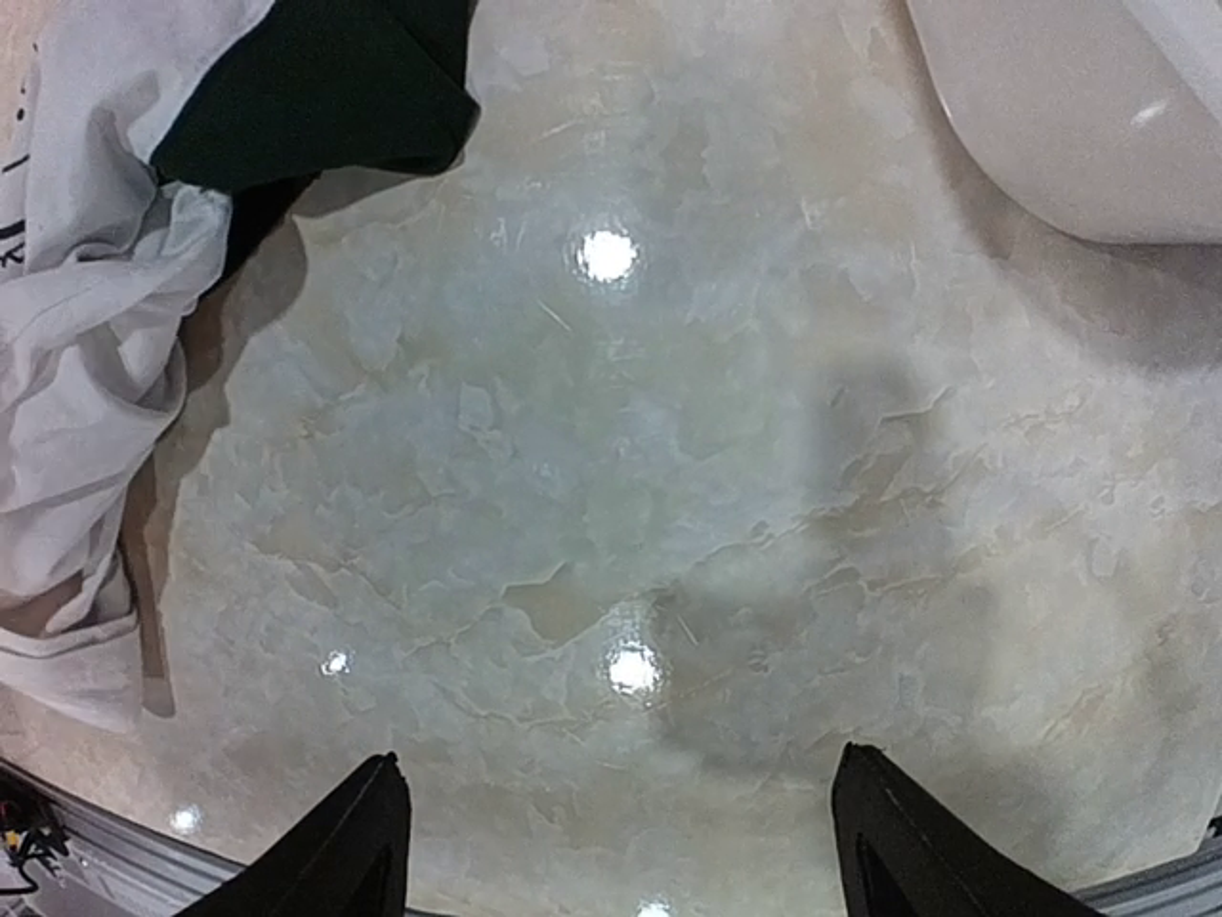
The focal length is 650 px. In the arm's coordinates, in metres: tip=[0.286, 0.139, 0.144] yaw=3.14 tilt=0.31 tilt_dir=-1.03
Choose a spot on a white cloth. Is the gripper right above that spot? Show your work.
White cloth: pixel (117, 253)
Going straight down, the gripper lands at: (682, 541)
Error right in the picture: about -0.194 m
Error up in the picture: about 0.115 m
Picture right, in the arm's axes = (cos(yaw), sin(yaw)) = (cos(3.14), sin(3.14)) = (-1.000, 0.002)
Picture up, in the arm's axes = (-sin(yaw), cos(yaw)) = (-0.002, -1.000)
Move = error right * picture right + error up * picture up = -0.194 * (-1.000, 0.002) + 0.115 * (-0.002, -1.000) = (0.194, -0.115) m
Goal = tip + move = (0.286, 0.139) + (0.194, -0.115) = (0.480, 0.024) m
Distance to move = sqrt(0.194^2 + (-0.115)^2) = 0.226 m
Lined up (within 0.02 m)? 0.226 >= 0.02, so no
